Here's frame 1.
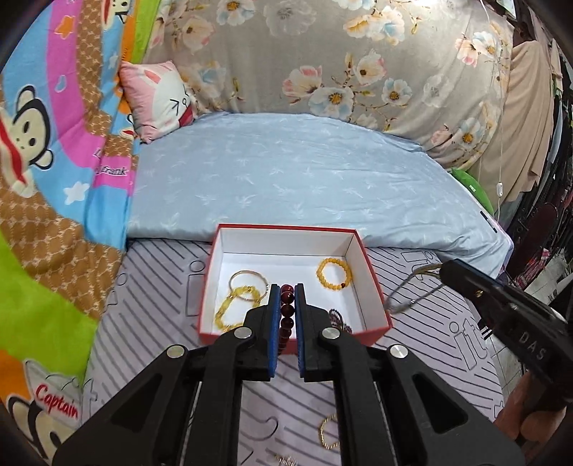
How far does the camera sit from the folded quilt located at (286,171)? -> 55.5 cm
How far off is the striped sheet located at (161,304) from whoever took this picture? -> 27.6 cm
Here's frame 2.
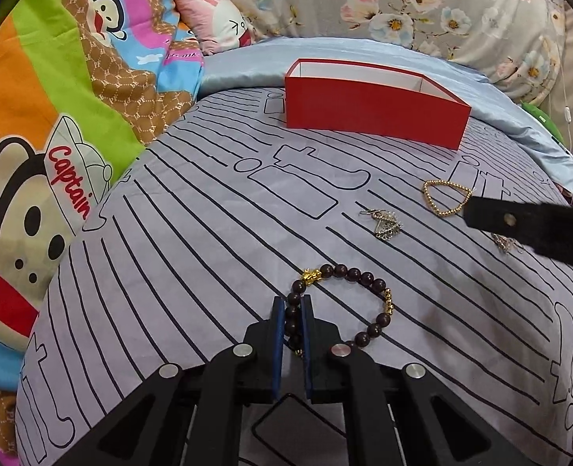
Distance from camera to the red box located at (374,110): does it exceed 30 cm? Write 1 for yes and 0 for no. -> 0
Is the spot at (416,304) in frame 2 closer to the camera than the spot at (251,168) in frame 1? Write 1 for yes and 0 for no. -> 1
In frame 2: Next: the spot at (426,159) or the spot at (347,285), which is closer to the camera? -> The spot at (347,285)
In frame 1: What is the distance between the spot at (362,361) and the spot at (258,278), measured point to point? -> 29.0 cm
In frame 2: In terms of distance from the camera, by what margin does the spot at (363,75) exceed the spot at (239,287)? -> 20.7 cm
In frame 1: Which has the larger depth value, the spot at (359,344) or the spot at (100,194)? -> The spot at (100,194)
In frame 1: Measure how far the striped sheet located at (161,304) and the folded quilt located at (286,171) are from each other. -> 42.7 cm
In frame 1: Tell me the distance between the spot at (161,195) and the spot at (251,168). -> 23.6 cm
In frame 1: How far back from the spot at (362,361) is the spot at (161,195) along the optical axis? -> 35.0 cm
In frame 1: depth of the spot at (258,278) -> 34.0 cm
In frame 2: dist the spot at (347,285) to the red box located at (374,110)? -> 20.5 cm
